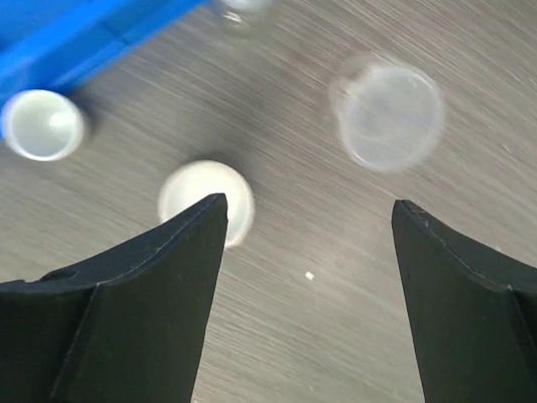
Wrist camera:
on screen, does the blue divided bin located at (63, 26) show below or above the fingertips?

above

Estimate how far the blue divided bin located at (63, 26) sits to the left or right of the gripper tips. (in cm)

13.1 cm left

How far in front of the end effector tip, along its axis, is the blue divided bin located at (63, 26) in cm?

10.5 cm

